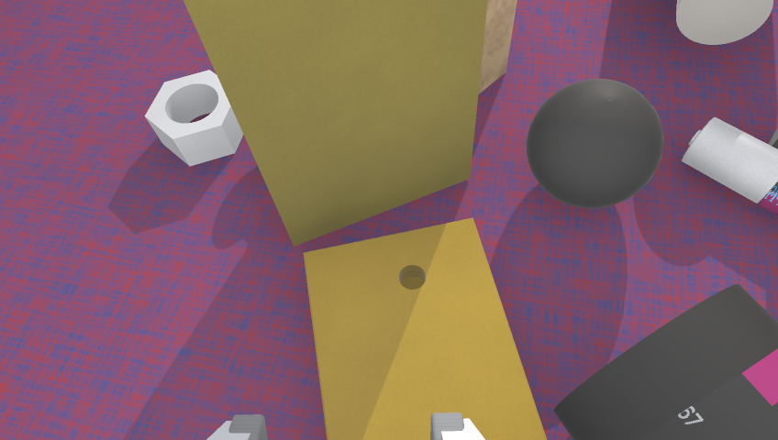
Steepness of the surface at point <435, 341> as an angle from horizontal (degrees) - 0°
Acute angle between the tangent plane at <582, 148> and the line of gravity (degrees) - 41°
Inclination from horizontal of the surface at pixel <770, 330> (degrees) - 31°
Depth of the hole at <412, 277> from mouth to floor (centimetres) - 0.8 centimeters
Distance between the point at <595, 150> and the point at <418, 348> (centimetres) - 7.9 centimeters
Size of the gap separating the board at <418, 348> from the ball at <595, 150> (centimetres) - 2.6 centimeters
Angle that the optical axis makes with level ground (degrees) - 58°
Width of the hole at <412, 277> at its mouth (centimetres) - 0.9 centimeters
